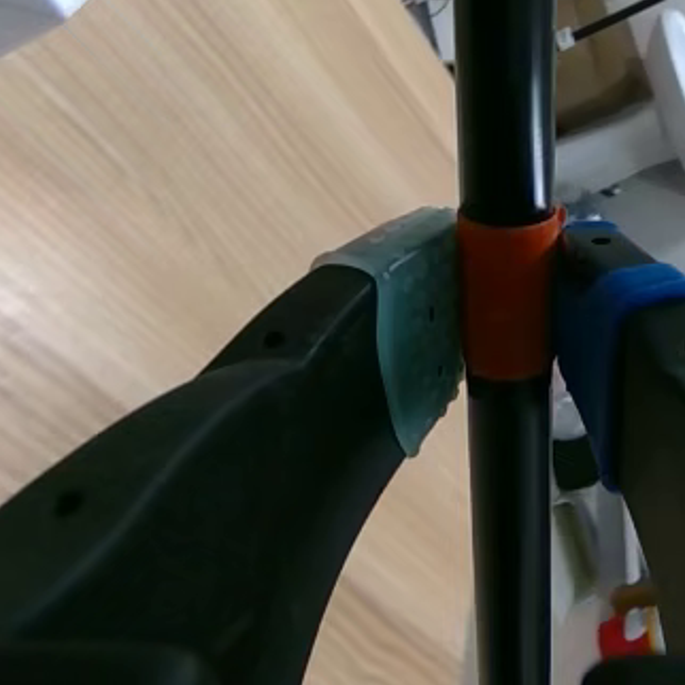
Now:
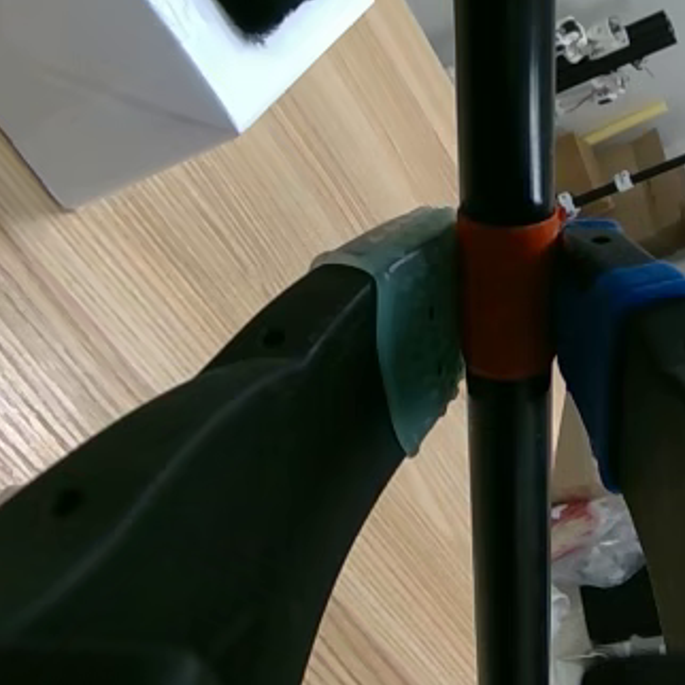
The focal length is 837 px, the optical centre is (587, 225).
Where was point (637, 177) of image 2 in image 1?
[579, 34]
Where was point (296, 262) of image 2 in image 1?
[186, 159]
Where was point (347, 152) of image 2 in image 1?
[239, 27]
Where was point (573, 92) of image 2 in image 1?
out of view
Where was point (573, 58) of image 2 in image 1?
out of view
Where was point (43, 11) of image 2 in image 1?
out of view
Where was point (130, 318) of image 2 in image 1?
out of view
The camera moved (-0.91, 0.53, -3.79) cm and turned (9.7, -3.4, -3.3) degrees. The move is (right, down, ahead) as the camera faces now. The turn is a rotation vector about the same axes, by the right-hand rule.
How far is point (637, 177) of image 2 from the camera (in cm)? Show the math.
Match in image 1: (579, 34)
Lens distortion: small
Without the rotation = (579, 34) rotated by (-9.7, 3.4, 3.3) degrees = (635, 180)
Shift in y = 180 − 177 = 3 px, too small to triangulate
Depth by eye ≈ 189.9 cm
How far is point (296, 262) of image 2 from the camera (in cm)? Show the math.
Match in image 1: (186, 159)
Lens distortion: small
Without the rotation = (186, 159) rotated by (-9.7, 3.4, 3.3) degrees = (246, 280)
Shift in x = 246 − 296 = -50 px
Pixels from centre = 246 − 587 = -341 px
Depth = (focal length × move right − pixels from centre × move ahead) ÷ shift = (837 × (-0.91) − (-341) × (-3.79)) ÷ (-50) = (-761.67 − 1292.39) ÷ (-50) = -2054.06 ÷ (-50) = 41.1 cm
